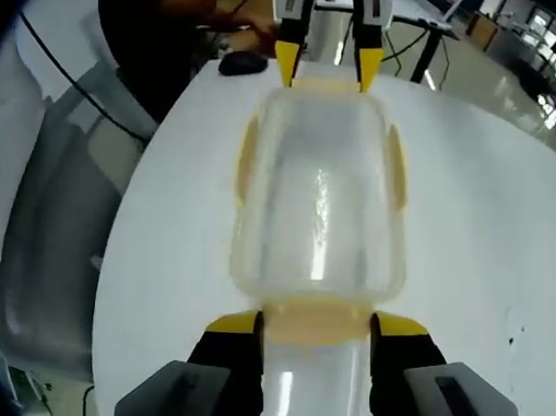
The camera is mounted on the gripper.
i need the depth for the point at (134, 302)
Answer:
0.226 m
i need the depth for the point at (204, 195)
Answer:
0.279 m
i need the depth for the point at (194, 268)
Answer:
0.241 m
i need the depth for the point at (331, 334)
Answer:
0.109 m
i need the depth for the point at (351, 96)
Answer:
0.184 m
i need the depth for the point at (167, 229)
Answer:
0.263 m
